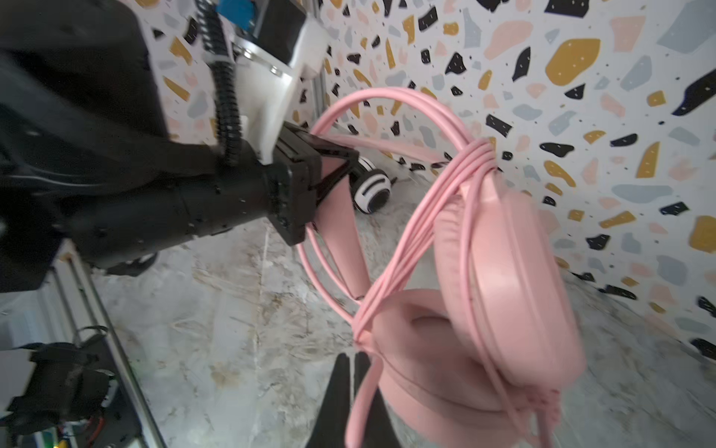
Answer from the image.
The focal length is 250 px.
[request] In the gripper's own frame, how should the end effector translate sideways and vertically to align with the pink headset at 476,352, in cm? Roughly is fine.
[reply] Right: 7 cm, down: 3 cm.
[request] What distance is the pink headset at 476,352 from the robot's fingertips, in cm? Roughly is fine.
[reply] ~7 cm.
